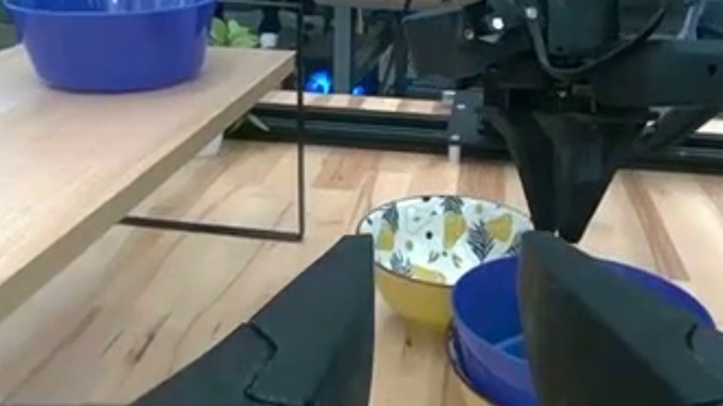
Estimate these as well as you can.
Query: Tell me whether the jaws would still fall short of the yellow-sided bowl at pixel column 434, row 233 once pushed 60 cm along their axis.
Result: No.
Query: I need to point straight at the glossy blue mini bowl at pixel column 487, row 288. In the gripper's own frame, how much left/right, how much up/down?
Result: 4.2 cm right, 14.5 cm down.
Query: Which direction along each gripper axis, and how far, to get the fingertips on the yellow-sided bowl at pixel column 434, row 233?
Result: 2.1 cm right, 17.2 cm down, 34.8 cm forward.
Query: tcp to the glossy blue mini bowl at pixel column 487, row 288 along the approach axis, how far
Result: Approx. 23.2 cm.
